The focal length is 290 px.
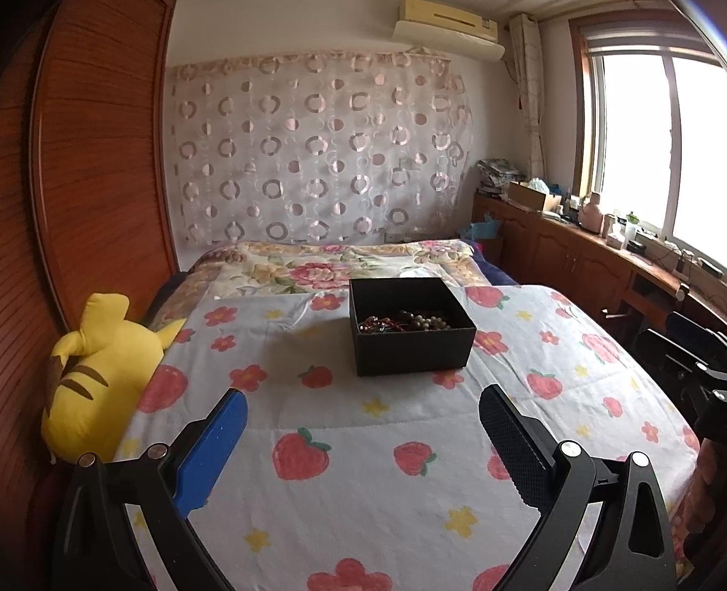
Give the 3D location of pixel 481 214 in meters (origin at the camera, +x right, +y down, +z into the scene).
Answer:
(0.955, -0.664, 2.148)

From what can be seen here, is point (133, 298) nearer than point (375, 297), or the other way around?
point (375, 297)

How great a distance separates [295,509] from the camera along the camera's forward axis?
169 mm

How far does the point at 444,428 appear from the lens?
241mm

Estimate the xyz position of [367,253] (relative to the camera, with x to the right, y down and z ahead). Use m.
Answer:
(0.017, -0.208, 1.420)

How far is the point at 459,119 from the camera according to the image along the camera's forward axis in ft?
6.191

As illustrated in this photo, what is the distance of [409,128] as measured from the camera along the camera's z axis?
74.33 inches

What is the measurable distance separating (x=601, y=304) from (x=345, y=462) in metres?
1.511

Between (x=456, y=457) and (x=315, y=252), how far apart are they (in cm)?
130.0

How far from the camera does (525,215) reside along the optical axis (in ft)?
5.429

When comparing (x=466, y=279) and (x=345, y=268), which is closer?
(x=466, y=279)

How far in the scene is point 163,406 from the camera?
24.1 centimetres

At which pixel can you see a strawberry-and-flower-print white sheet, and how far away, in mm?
(365, 459), 214 mm

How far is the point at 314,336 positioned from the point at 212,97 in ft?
7.048

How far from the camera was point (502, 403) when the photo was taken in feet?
0.285

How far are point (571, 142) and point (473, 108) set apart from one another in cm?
82.8

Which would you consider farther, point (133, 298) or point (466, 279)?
point (466, 279)

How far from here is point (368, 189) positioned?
2080mm
